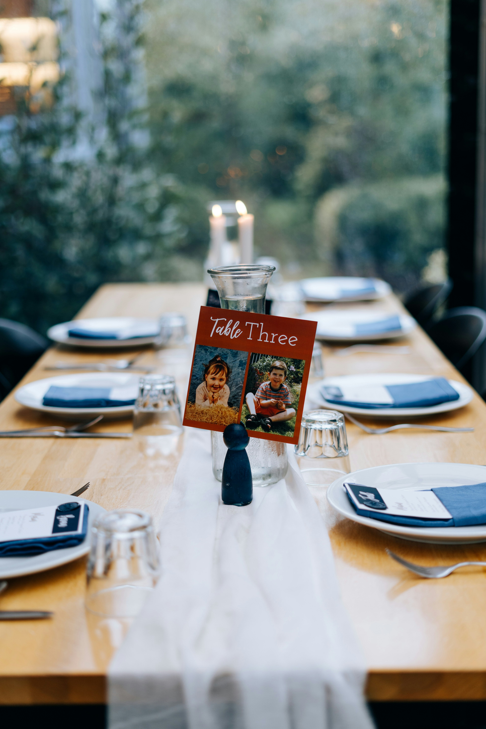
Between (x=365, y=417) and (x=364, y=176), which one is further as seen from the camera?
(x=364, y=176)

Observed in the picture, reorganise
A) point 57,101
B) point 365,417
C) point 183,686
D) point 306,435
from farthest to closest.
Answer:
point 57,101 > point 365,417 > point 306,435 > point 183,686

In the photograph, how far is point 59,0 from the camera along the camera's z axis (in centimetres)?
389

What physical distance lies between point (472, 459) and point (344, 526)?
0.34 meters

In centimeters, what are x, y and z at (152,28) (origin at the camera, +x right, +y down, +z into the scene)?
(-54, -201, 415)

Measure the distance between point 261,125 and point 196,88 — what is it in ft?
1.50

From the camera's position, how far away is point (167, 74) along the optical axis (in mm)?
4238

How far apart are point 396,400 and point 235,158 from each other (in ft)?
10.6

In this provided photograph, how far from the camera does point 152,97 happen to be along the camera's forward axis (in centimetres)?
429

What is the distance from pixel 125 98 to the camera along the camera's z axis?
163 inches

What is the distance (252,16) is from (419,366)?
313 cm

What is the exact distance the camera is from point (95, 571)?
754mm

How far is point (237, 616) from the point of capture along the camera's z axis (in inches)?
28.3

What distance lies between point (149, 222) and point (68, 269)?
0.56m

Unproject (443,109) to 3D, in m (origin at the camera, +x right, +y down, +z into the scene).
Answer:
(1.14, -1.45, 3.97)

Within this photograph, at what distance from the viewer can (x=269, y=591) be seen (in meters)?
0.76

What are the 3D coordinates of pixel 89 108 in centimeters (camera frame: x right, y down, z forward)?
(-97, -162, 439)

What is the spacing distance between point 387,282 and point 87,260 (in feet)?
6.03

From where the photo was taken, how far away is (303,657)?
26.1 inches

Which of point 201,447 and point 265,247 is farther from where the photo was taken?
point 265,247

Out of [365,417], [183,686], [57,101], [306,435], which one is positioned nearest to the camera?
[183,686]

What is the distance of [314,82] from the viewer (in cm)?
415

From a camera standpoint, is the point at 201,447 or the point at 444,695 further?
the point at 201,447
